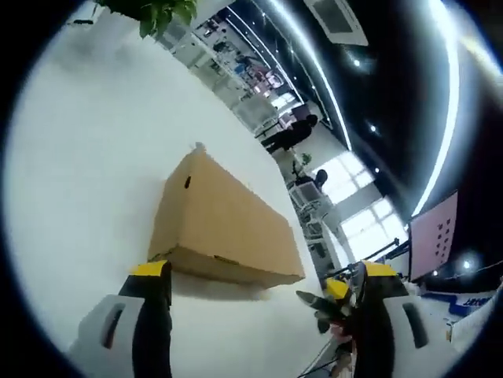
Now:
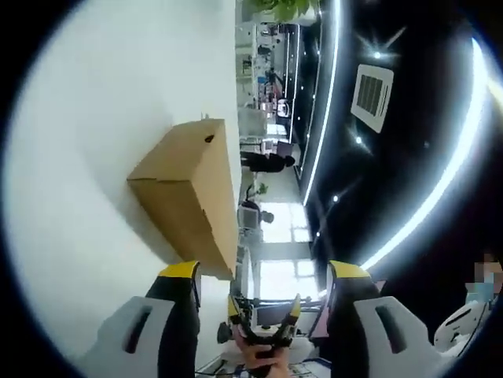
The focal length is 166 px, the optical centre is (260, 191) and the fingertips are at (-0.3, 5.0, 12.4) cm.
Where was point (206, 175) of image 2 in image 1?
[201, 219]
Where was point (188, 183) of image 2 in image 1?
[179, 247]
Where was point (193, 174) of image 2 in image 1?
[181, 235]
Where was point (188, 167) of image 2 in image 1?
[176, 229]
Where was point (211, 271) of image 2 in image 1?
[272, 283]
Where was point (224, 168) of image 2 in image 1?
[230, 187]
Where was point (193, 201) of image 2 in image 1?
[202, 254]
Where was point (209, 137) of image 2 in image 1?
[187, 181]
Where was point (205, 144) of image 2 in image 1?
[186, 191]
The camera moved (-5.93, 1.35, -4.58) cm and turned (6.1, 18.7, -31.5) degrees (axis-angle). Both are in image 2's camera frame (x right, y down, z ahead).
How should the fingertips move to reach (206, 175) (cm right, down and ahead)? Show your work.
Match in image 1: (201, 219)
Lens distortion: small
Corrected for the turn = (201, 219) rotated by (-6.1, -18.7, 31.5) degrees = (117, 184)
Parallax in x = 117 - 206 = -89 px
Pixels from centre = 117 - 260 = -143 px
Depth = (focal length · move right - pixels from centre · move ahead) / parallax = (166 · (-5.93) - (-143) · (-4.58)) / (-89) = (-984.38 - 654.94) / (-89) = -1639.32 / (-89) = 18.4 cm
Right of the camera ≈ -6.3 cm
Down from the camera ≈ -1.9 cm
Offset = (right, down, depth) - fingertips = (-6.3, -1.9, 18.4) - (-0.3, 5.0, 12.4) = (-6.0, -6.9, 6.0) cm
Between the fingers? no
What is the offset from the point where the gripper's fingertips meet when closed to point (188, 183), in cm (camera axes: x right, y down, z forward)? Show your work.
Match in image 1: (179, 247)
Lens distortion: large, but it has little effect on this depth
Corrected for the turn = (179, 247) rotated by (-6.1, -18.7, 31.5) degrees = (62, 200)
Parallax in x = 62 - 188 = -126 px
Pixels from centre = 62 - 260 = -198 px
Depth = (focal length · move right - pixels from centre · move ahead) / parallax = (166 · (-5.93) - (-198) · (-4.58)) / (-126) = (-984.38 - 906.84) / (-126) = -1891.22 / (-126) = 15.0 cm
Right of the camera ≈ -7.0 cm
Down from the camera ≈ -0.9 cm
Offset = (right, down, depth) - fingertips = (-7.0, -0.9, 15.0) - (-0.3, 5.0, 12.4) = (-6.7, -5.9, 2.6) cm
Between the fingers? no
